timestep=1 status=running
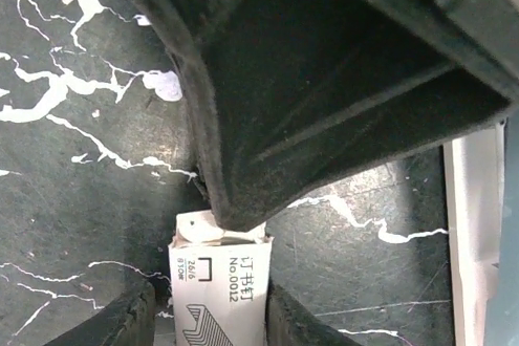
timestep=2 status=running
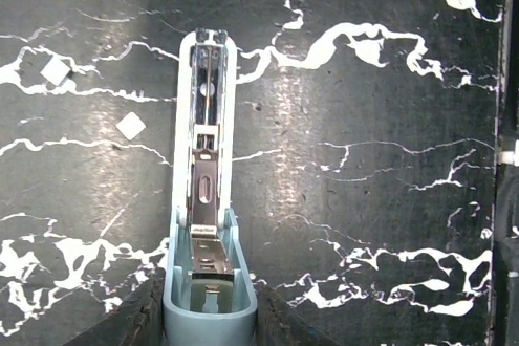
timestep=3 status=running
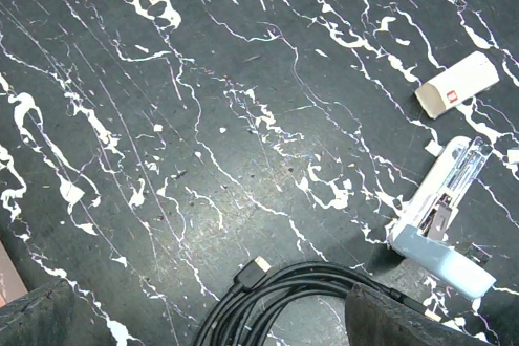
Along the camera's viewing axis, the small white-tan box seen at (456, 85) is 0.340 m out.
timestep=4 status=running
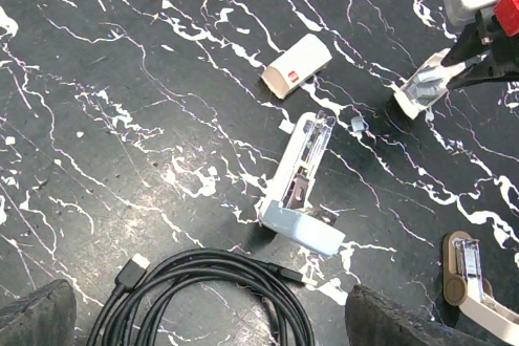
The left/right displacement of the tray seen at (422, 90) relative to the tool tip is 0.184 m right.
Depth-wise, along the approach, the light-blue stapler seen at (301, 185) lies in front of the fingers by 0.167 m.
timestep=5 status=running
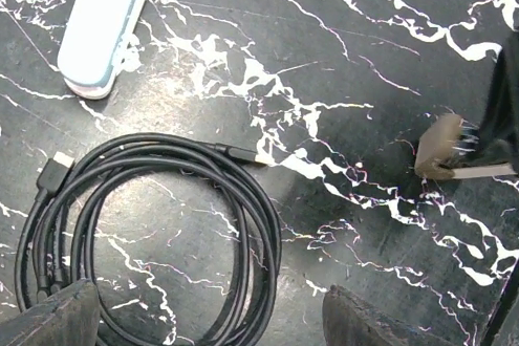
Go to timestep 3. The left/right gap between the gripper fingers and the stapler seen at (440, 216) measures 0.160 m right.
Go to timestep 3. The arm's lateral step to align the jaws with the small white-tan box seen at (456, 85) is 0.184 m right.
